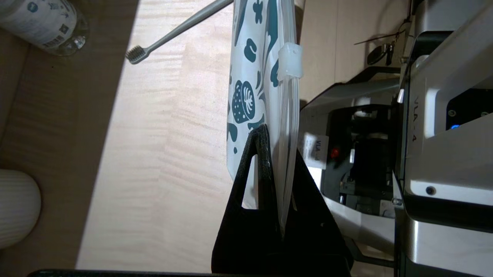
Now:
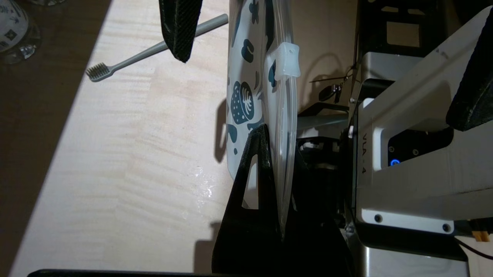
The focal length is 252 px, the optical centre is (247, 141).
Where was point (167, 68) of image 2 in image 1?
[197, 44]
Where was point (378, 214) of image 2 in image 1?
[431, 186]
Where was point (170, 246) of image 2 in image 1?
[206, 212]
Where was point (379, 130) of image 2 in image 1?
[433, 91]
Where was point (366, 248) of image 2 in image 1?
[415, 222]
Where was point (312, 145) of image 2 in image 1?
[364, 114]
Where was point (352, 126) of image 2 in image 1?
[402, 89]
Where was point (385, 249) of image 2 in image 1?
[437, 223]
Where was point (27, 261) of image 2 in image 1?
[95, 219]
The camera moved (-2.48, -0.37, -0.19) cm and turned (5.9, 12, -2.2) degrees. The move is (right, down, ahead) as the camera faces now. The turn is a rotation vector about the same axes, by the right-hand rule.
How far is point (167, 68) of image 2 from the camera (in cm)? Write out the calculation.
Same point in image 1: (197, 44)
Lens distortion: small
With the camera's turn undone = (197, 44) rotated by (-5.9, -12, 2.2) degrees = (145, 65)
Disparity in x = 145 - 167 = -22 px
Pixels from centre = 145 - 247 = -102 px
Depth = (focal length × move right - pixels from centre × move ahead) / disparity = (252 × (-2.48) - (-102) × (-0.19)) / (-22) = (-624.96 - 19.38) / (-22) = -644.34 / (-22) = 29.3 cm
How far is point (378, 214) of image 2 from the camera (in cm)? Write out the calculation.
Same point in image 1: (431, 186)
Lens distortion: small
With the camera's turn undone = (431, 186) rotated by (-5.9, -12, 2.2) degrees = (361, 212)
Disparity in x = 361 - 378 = -17 px
Pixels from centre = 361 - 247 = 114 px
Depth = (focal length × move right - pixels from centre × move ahead) / disparity = (252 × (-2.48) - 114 × (-0.19)) / (-17) = (-624.96 - (-21.66)) / (-17) = -603.3 / (-17) = 35.5 cm
